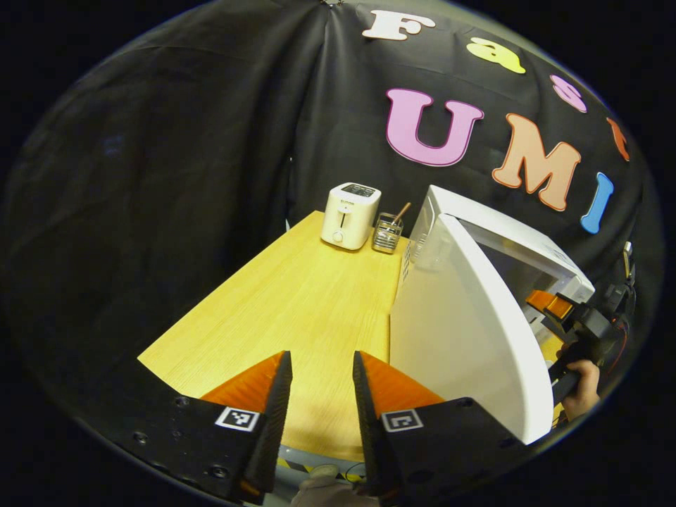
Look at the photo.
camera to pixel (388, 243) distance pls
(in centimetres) 62.8
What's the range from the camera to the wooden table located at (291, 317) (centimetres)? 36.1
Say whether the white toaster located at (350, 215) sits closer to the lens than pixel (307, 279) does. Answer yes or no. No
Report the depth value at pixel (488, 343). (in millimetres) 123
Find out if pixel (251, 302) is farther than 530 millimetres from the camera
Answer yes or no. No
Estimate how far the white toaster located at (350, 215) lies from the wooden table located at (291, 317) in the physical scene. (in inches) 12.4
